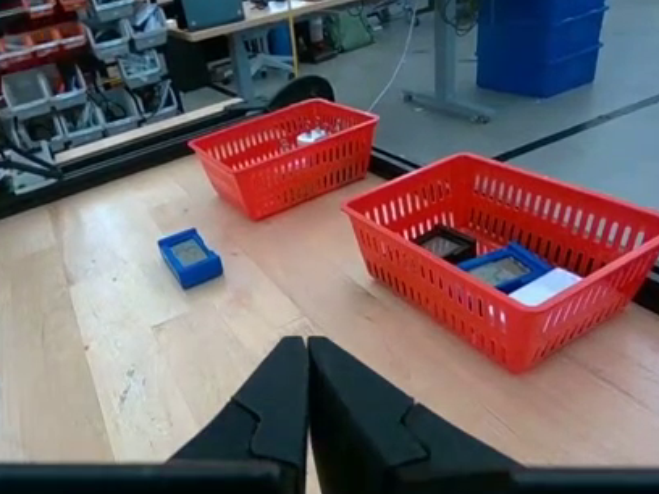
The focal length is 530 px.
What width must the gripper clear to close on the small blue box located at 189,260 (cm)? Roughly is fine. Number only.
4
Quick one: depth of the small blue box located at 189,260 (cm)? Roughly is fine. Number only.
42
